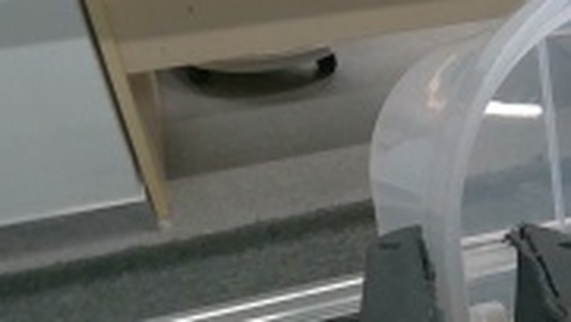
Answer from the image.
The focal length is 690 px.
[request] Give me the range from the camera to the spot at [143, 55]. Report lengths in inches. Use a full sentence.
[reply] From where the picture was taken, the spot at [143, 55] is about 50.3 in away.
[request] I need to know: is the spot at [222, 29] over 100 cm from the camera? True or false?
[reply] true
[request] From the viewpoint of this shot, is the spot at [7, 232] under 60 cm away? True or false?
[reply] false
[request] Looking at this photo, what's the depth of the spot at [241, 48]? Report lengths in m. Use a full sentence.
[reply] The camera is separated from the spot at [241, 48] by 1.296 m.
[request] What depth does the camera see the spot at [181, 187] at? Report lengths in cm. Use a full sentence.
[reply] Looking through the camera, the spot at [181, 187] is about 155.3 cm away.
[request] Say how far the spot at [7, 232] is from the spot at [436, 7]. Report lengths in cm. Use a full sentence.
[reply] Between the spot at [7, 232] and the spot at [436, 7], the distance is 93.8 cm.
